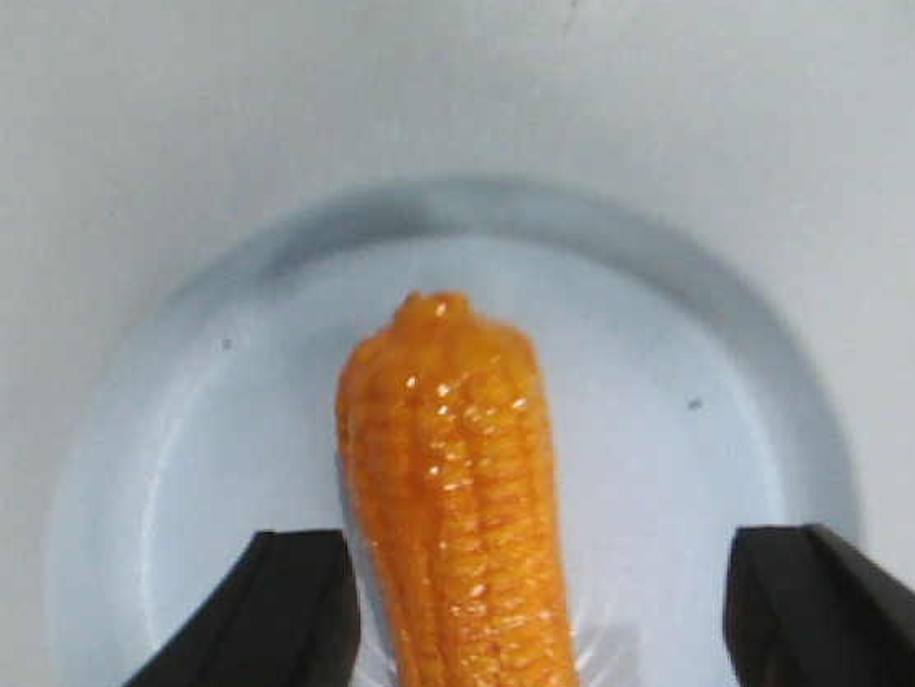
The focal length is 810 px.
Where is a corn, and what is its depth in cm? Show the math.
Position in the image: (445, 437)
Opposite edges: (372, 556), (557, 534)
Size in pixels = √((557 - 372)² + (556 - 534)²) = 186 px
True size ≈ 3.7 cm
Depth = focal length · true size / size in pixels = 810 · 3.7 / 186 = 16.1 cm
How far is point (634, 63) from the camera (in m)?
0.183
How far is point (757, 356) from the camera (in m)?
0.197
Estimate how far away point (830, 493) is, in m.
0.204
